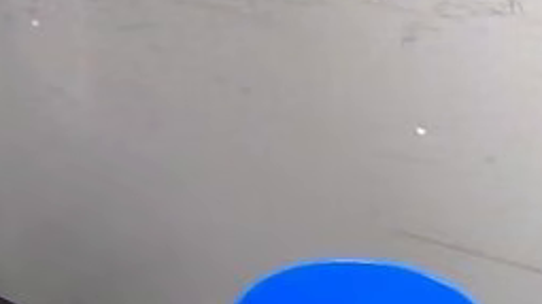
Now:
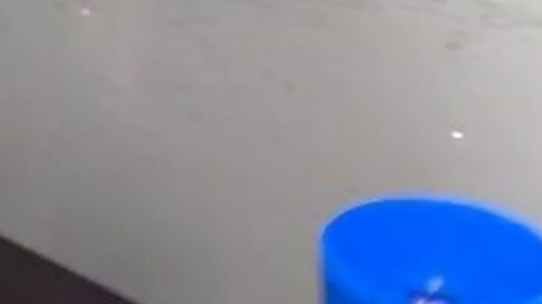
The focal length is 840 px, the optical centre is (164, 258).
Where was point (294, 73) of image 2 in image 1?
[250, 75]
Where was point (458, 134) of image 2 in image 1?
[421, 131]
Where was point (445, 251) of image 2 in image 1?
out of view
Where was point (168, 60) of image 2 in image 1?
[123, 68]
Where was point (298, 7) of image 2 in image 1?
[248, 7]
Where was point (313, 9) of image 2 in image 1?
[263, 8]
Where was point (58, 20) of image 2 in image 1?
[8, 32]
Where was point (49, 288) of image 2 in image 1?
out of view
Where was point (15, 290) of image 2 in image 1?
out of view
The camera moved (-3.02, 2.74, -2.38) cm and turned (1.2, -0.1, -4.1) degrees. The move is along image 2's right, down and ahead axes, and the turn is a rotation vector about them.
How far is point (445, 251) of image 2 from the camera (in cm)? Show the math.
Match in image 1: out of view, so can't triangulate
Depth by eye: about 25.6 cm
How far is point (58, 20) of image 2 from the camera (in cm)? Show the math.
Match in image 1: (8, 32)
Lens distortion: small
Corrected for the turn = (8, 32) rotated by (-1.2, 0.1, 4.1) degrees = (26, 40)
Parallax in x = 26 - 58 = -32 px
Pixels from centre = 26 - 164 = -138 px
Depth = (focal length * move right - pixels from centre * move ahead) / parallax = (840 * (-3.02) - (-138) * (-2.38)) / (-32) = (-2536.8 - 328.44) / (-32) = -2865.24 / (-32) = 89.5 cm
